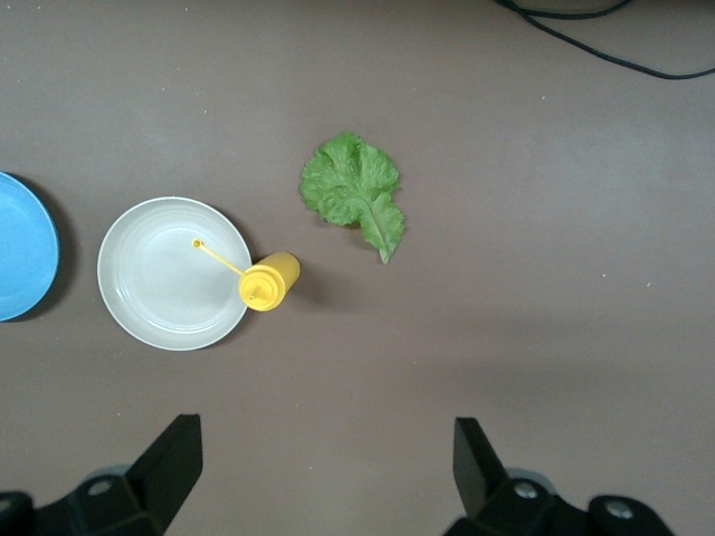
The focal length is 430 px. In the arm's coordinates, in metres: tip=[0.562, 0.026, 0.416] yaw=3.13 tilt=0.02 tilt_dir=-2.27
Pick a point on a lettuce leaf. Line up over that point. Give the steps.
Lettuce leaf: pixel (351, 178)
Spot straight below the gripper: (345, 282)
Offset right in the image ≈ 0.009 m
Offset up in the image ≈ 0.136 m
Image right, in the arm's axes = (cos(yaw), sin(yaw)) = (cos(3.13), sin(3.13)) = (-1.000, 0.012)
Image up, in the arm's axes = (-sin(yaw), cos(yaw)) = (-0.012, -1.000)
Move = offset right · image right + offset up · image up = 0.009 · (-1.000, 0.012) + 0.136 · (-0.012, -1.000) = (-0.011, -0.136) m
Goal = tip + move = (0.562, 0.026) + (-0.011, -0.136) = (0.551, -0.110) m
Length of the move = √((-0.011)² + (-0.136)²) = 0.136 m
Lined up to begin with (within 0.02 m)? 0.136 ≥ 0.02, so no
